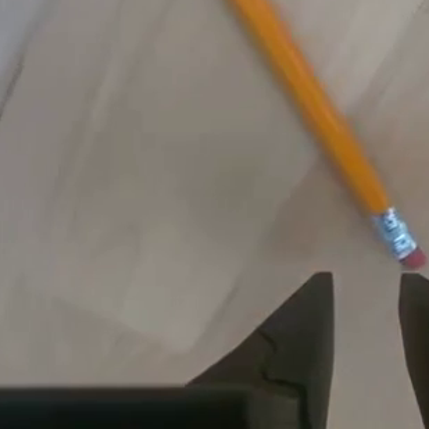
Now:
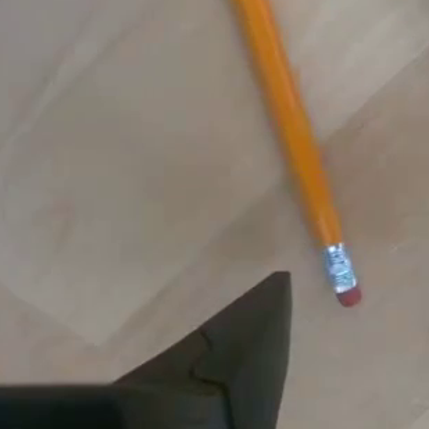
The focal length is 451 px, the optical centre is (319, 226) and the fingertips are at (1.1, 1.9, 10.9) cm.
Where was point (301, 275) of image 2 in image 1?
[358, 249]
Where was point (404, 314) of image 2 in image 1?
out of view
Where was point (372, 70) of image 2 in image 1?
[382, 26]
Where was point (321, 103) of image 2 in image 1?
[339, 76]
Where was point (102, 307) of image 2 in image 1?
[180, 316]
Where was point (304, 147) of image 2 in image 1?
[332, 125]
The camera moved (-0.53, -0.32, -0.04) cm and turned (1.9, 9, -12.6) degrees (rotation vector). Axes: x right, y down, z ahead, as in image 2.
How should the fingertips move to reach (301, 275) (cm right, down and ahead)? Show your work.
Match in image 1: (358, 249)
Lens distortion: small
Corrected for the turn = (358, 249) rotated by (-1.9, -9, 12.6) degrees = (280, 264)
Parallax in x = 280 − 301 = -21 px
Pixels from centre = 280 − 319 = -39 px
Depth = (focal length × move right − pixels from centre × move ahead) / parallax = (451 × (-0.53) − (-39) × (-0.04)) / (-21) = (-239.03 − 1.56) / (-21) = -240.59 / (-21) = 11.5 cm
Right of the camera = (x − centre x) × depth / focal length = (301 − 319) × 11.5 / 451 = -0.5 cm
Down from the camera = (y − centre y) × depth / focal length = (275 − 226) × 11.5 / 451 = 1.2 cm
From the fingertips = (right, down, depth) − fingertips = (-0.5, 1.2, 11.5) − (1.1, 1.9, 10.9) = (-1.6, -0.7, 0.6) cm
If I closed now, would that point be between the fingertips? maybe
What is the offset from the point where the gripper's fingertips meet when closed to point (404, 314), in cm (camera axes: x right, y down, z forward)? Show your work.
Match in image 1: out of view, so can't triangulate
Depth ≈ 13.7 cm
Right of the camera = (x − centre x) × depth / focal length = (404 − 319) × 13.7 / 451 = 2.6 cm
Down from the camera = (y − centre y) × depth / focal length = (314 − 226) × 13.7 / 451 = 2.7 cm
From the fingertips = (right, down, depth) − fingertips = (2.6, 2.7, 13.7) − (1.1, 1.9, 10.9) = (1.5, 0.8, 2.8) cm
If I closed now, would that point be between the fingertips? no
